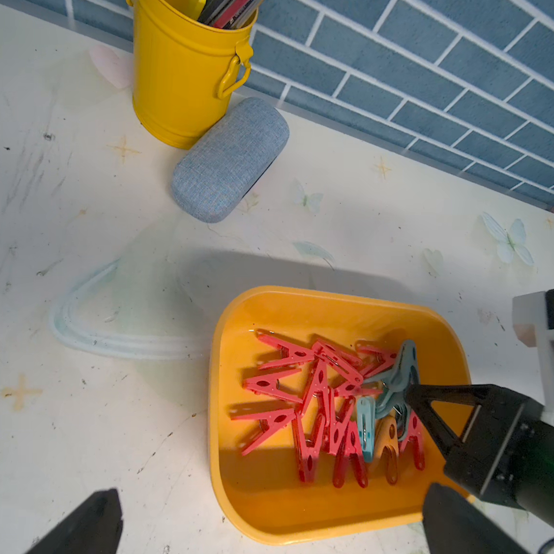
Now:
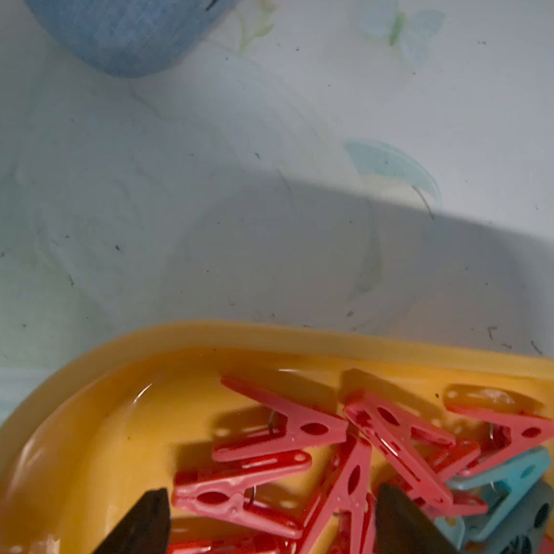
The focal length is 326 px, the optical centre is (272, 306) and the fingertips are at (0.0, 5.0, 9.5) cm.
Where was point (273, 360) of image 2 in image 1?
[280, 325]
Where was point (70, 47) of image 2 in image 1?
[195, 214]
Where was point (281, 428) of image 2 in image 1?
[286, 354]
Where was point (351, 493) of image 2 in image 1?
[321, 382]
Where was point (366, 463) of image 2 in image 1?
[325, 369]
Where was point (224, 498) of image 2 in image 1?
[267, 383]
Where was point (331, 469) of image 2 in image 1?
[310, 375]
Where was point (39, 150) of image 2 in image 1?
[175, 250]
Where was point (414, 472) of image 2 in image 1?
[347, 370]
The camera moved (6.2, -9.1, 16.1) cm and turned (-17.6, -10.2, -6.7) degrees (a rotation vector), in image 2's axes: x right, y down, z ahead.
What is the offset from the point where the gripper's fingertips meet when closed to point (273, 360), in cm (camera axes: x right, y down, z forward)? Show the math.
Same point in image 1: (280, 325)
Lens distortion: small
Corrected for the turn = (280, 325) rotated by (17.6, 10.2, 6.7) degrees = (344, 227)
Shift in y = 227 - 360 = -133 px
Pixels from centre = 227 - 306 = -79 px
Depth = (focal length × move down - pixels from centre × move ahead) / shift = (326 × (-9.1) - (-79) × 16.1) / (-133) = (-2966.6 - (-1271.9)) / (-133) = -1694.7 / (-133) = 12.7 cm
Right of the camera = (x - centre x) × depth / focal length = (273 - 272) × 12.7 / 326 = 0.0 cm
Down from the camera = (y - centre y) × depth / focal length = (360 - 306) × 12.7 / 326 = 2.1 cm
From the fingertips = (right, down, depth) - fingertips = (0.0, 2.1, 12.7) - (0.0, 5.0, 9.5) = (0.0, -2.9, 3.2) cm
Between the fingers? no
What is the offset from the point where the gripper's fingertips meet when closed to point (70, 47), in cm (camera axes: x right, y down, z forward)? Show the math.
Same point in image 1: (195, 214)
Lens distortion: small
Corrected for the turn = (195, 214) rotated by (17.6, 10.2, 6.7) degrees = (267, 89)
Shift in x = 267 - 70 = 197 px
Pixels from centre = 267 - 272 = -5 px
Depth = (focal length × move right - pixels from centre × move ahead) / shift = (326 × 6.2 - (-5) × 16.1) / 197 = (2021.2 - (-80.5)) / 197 = 2101.7 / 197 = 10.7 cm
Right of the camera ≈ -6.6 cm
Down from the camera ≈ -8.0 cm
From the fingertips = (right, down, depth) - fingertips = (-6.6, -8.0, 10.7) - (0.0, 5.0, 9.5) = (-6.6, -13.0, 1.2) cm
Between the fingers? no
